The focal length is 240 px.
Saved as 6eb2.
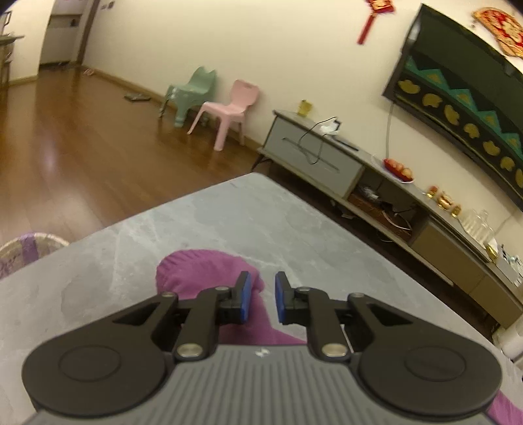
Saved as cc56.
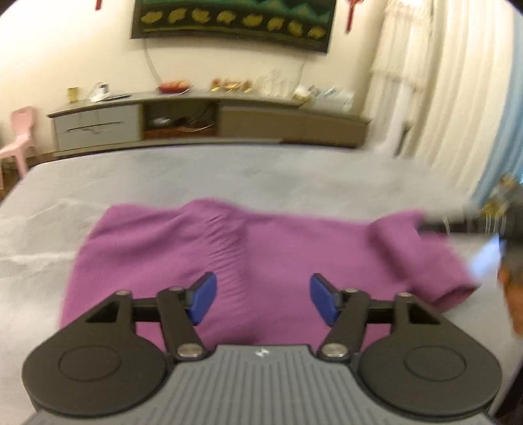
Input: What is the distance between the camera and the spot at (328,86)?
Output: About 1.86 metres.
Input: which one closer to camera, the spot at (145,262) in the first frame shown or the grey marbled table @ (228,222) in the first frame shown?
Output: The spot at (145,262) in the first frame shown.
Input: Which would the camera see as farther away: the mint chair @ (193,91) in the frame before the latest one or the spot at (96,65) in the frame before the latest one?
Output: The spot at (96,65) in the frame before the latest one.
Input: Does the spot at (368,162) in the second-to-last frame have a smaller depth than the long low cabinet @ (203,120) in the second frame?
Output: Yep.
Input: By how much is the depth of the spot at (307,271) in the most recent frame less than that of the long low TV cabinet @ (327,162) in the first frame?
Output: 1.20 metres.
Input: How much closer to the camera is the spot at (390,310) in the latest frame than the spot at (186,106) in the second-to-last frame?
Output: 1.92 metres.
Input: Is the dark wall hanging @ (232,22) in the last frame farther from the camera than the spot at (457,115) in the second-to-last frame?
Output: Yep.
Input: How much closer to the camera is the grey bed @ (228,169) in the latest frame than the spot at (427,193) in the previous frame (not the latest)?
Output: 1.00 metres.
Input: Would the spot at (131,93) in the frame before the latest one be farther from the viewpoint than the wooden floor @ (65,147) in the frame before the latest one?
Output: Yep.
